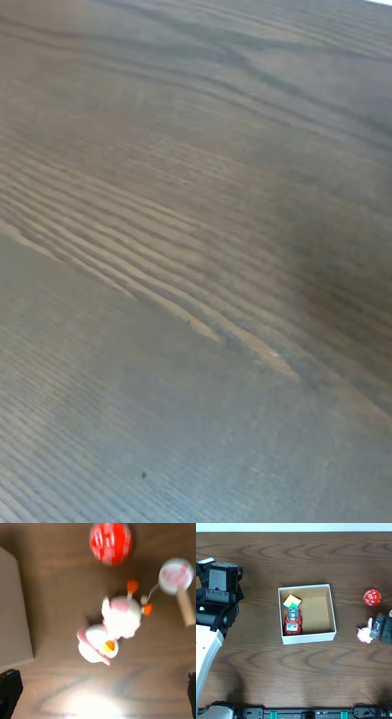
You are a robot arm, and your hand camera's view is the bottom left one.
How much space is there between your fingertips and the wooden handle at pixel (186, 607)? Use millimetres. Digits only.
214

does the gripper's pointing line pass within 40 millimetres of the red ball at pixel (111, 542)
no

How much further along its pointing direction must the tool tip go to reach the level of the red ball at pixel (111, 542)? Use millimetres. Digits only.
183

